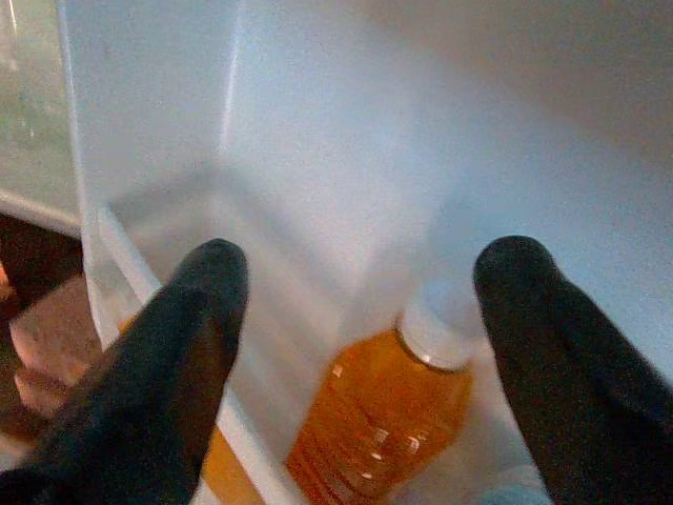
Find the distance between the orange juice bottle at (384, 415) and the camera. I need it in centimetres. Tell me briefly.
Looks like 15.6 cm.
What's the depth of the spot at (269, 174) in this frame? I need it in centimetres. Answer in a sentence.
The spot at (269, 174) sits about 24.7 cm away.
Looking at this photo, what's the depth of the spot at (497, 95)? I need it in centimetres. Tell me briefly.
14.0 cm or so.
